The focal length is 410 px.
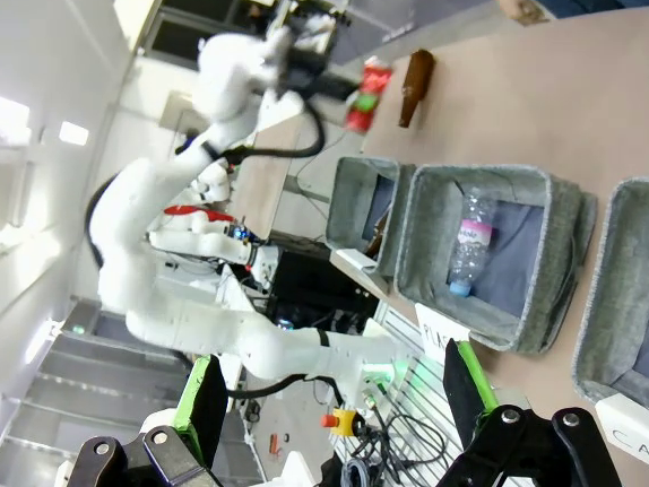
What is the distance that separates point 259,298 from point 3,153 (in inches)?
87.15

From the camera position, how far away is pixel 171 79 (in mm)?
5305

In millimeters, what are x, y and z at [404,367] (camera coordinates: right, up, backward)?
(189, -293, -931)

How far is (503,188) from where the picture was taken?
56.7cm

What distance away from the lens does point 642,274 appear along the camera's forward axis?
349mm

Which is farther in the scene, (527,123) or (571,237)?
(527,123)

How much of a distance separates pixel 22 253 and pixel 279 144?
2766 millimetres

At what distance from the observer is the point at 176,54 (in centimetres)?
521.6

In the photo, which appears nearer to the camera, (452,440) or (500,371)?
(500,371)

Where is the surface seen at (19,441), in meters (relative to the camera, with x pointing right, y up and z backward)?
(-2.702, -1.716, -2.610)

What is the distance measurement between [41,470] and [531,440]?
12.405ft

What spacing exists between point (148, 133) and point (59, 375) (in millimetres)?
3470

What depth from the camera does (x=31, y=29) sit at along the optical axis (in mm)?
2184

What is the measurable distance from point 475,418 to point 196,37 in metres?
6.236

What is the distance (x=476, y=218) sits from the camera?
2.079 feet

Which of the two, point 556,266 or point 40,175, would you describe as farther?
point 40,175

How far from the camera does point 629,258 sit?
1.156ft

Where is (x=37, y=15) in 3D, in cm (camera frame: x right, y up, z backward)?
(-212.7, 174.7, -219.6)

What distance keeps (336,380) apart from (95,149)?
5.194 m

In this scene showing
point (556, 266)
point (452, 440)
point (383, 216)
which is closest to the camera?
point (556, 266)

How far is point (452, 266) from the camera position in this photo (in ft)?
2.210

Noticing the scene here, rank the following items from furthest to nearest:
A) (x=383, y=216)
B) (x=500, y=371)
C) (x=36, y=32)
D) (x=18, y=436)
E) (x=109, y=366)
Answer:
(x=109, y=366) > (x=18, y=436) > (x=36, y=32) > (x=383, y=216) > (x=500, y=371)

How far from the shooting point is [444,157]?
2.575 ft
